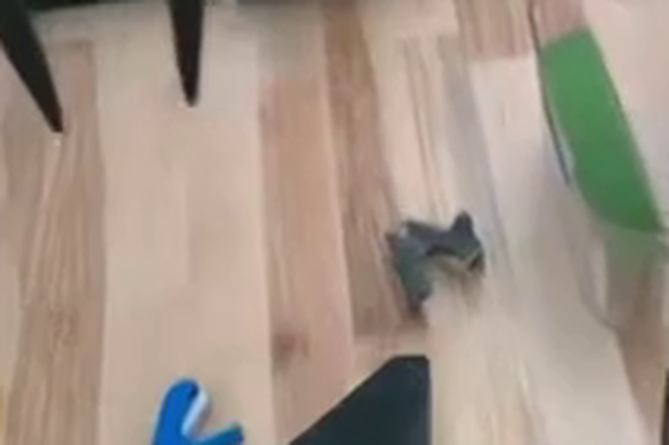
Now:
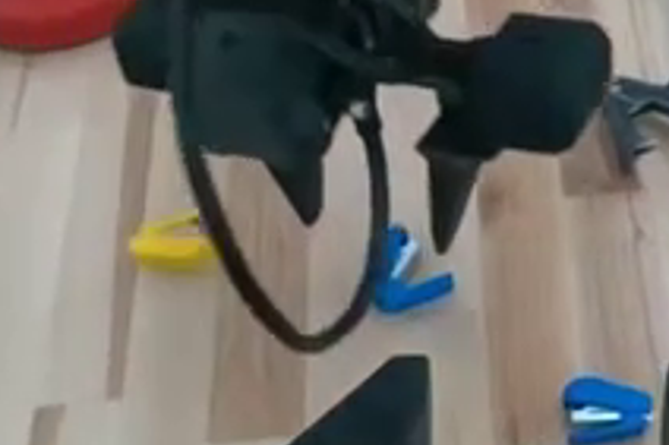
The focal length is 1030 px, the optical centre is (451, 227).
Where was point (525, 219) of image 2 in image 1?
[316, 366]
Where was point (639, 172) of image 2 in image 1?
[426, 313]
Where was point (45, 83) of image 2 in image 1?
out of view
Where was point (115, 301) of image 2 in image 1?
out of view
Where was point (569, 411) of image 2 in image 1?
out of view
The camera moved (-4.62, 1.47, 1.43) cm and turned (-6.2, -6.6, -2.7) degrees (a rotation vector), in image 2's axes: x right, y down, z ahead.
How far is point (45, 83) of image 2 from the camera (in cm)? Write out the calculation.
Match in image 1: out of view, so can't triangulate
Estimated depth ≈ 60.3 cm
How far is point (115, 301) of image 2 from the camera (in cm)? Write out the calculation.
Match in image 1: out of view, so can't triangulate
Estimated depth ≈ 52.3 cm
